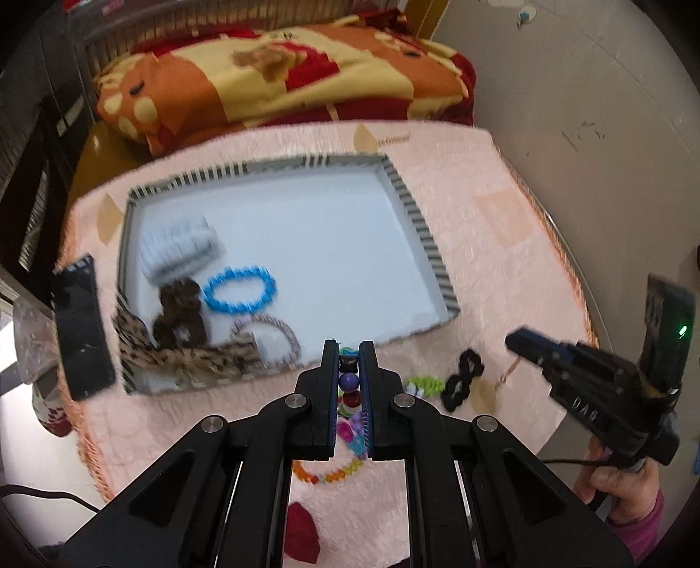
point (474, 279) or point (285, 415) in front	point (285, 415)
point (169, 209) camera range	26 cm
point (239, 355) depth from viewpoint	21 cm
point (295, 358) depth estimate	24 cm
